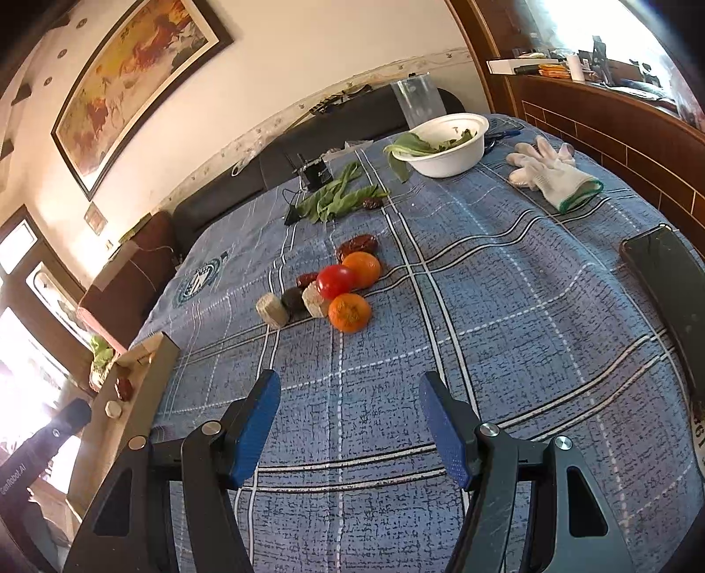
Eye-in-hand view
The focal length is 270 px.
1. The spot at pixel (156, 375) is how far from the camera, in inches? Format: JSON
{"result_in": 10.9}
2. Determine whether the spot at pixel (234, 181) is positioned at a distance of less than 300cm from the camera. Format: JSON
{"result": true}
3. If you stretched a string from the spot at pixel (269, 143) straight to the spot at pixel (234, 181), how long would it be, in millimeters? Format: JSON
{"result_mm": 292}
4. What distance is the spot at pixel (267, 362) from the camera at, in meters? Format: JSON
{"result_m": 0.241}
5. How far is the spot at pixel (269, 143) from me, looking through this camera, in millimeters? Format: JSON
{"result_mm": 1229}
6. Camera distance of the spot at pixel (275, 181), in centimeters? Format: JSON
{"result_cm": 127.6}
